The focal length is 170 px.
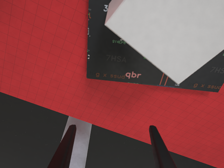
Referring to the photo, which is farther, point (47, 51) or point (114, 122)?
point (114, 122)

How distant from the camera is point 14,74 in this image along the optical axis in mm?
192

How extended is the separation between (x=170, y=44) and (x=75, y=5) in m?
0.096

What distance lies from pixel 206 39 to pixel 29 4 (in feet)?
0.470

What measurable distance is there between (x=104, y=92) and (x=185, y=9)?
13.6 cm

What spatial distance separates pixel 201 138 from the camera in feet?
0.813

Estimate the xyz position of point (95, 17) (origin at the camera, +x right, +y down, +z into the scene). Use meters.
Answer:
(-0.014, -0.057, 0.144)

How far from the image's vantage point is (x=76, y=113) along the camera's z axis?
224 millimetres

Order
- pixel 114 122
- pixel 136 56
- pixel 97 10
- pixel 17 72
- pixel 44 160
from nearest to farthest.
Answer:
pixel 97 10 → pixel 136 56 → pixel 17 72 → pixel 114 122 → pixel 44 160

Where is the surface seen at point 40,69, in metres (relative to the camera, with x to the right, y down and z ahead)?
(-0.079, -0.016, 0.187)

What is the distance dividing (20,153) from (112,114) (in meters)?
1.797

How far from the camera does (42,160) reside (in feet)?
5.608

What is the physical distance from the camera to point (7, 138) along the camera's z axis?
152.2 cm

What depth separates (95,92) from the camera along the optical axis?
20.3 centimetres

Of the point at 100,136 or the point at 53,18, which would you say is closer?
the point at 53,18

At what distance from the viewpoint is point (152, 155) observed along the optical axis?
1.609 metres

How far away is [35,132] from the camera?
1463 mm

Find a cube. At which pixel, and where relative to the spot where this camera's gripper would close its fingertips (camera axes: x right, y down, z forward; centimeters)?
[170, 31], offset (3.0, -6.4, -5.4)
